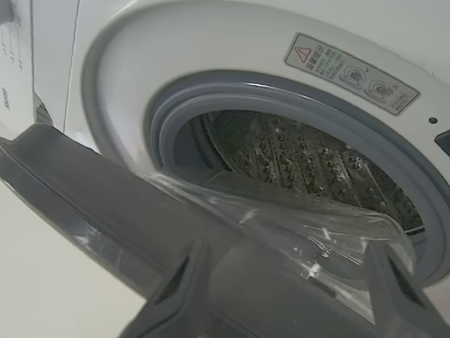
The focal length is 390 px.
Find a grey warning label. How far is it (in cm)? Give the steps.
Location: (320, 59)
Edge pixels: (291, 46), (410, 102)
Size in pixels = √((410 - 291)² + (102 - 46)²) = 132 px
Physical size ≈ 7.8 cm
Distance = focal length × physical size / size in pixels = 390 × 7.8 / 132 = 23.0 cm
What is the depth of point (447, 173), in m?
0.265
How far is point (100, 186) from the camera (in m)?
0.159
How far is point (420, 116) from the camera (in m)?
0.234
